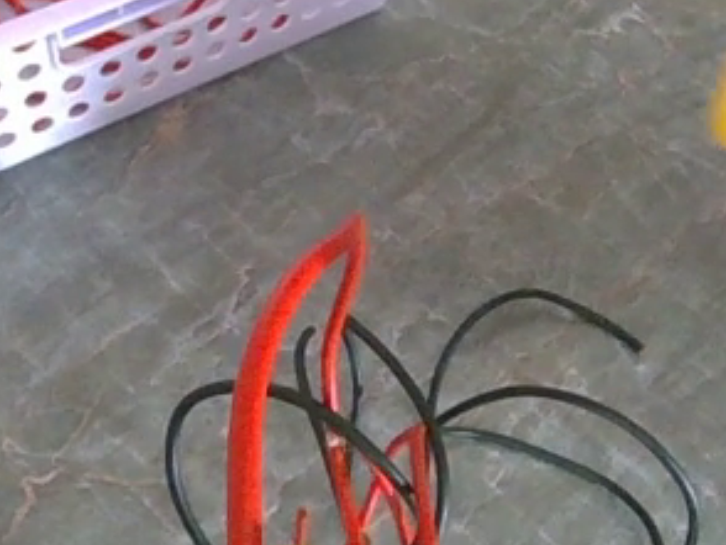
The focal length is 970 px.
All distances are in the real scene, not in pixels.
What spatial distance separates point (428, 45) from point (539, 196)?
84 millimetres

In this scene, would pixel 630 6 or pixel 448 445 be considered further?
pixel 630 6

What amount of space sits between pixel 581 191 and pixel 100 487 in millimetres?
214

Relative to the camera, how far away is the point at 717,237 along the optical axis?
15.30 inches

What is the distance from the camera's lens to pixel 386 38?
41.8cm

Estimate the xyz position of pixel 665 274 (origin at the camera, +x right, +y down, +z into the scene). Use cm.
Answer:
(11.2, 0.1, 37.7)

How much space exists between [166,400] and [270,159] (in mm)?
107

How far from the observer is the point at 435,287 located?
14.23 inches

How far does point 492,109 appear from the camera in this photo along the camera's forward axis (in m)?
0.41

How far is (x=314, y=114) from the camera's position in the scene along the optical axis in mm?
393

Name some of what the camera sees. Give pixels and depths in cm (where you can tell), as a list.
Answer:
- red cable (260, 371)
- lilac basket (117, 65): 34.6 cm

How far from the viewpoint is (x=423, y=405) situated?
1.099 feet

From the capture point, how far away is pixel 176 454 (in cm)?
31.7

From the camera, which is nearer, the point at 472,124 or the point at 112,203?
the point at 112,203

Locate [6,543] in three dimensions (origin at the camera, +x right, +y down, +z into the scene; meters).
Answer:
(-0.112, 0.085, 0.295)

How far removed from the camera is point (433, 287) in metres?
0.36

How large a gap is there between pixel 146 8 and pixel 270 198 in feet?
0.29

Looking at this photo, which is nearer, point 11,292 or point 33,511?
point 33,511
